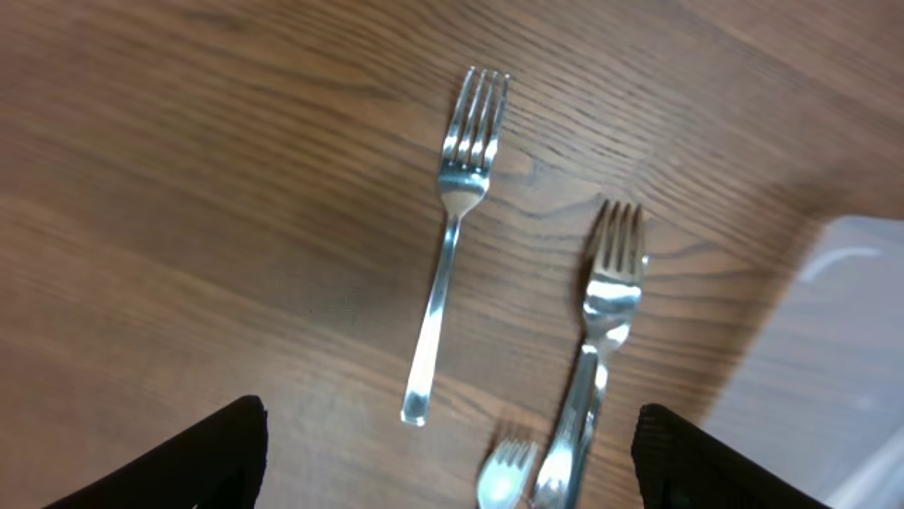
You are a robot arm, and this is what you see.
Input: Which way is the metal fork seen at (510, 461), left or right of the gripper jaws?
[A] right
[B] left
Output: [A] right
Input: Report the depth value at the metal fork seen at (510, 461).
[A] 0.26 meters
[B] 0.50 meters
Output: [A] 0.26 meters
